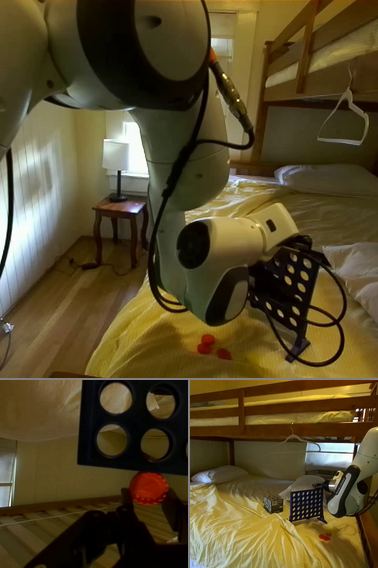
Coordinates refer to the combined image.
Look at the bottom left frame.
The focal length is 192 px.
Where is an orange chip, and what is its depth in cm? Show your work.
Location: (149, 486)
Endpoints: (128, 488), (168, 488)
Size in the image = 168 - 128 = 40 px
Physical size ≈ 3.3 cm
Distance = focal length × physical size / size in the image = 192 × 3.3 / 40 = 15.8 cm
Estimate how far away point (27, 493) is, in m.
1.312
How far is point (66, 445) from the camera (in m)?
1.480
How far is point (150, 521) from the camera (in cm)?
133.5
